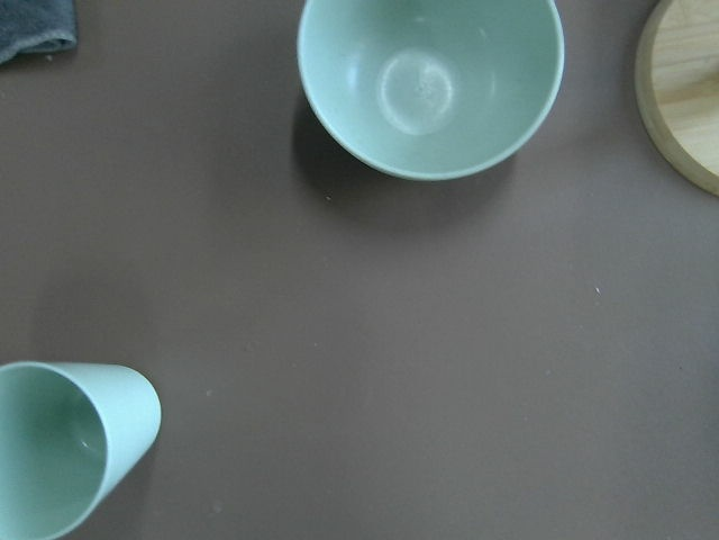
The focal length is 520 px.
The camera depth at the spot at pixel x=540, y=434 is 0.308m.
The spot at pixel x=681, y=297 is at a depth of 0.313m.
The spot at pixel x=378, y=467 has a depth from the camera of 0.308m.
From where the picture was taken, the spot at pixel x=251, y=416 is about 0.311m away.
The camera is separated from the spot at pixel x=83, y=240 by 0.321m.
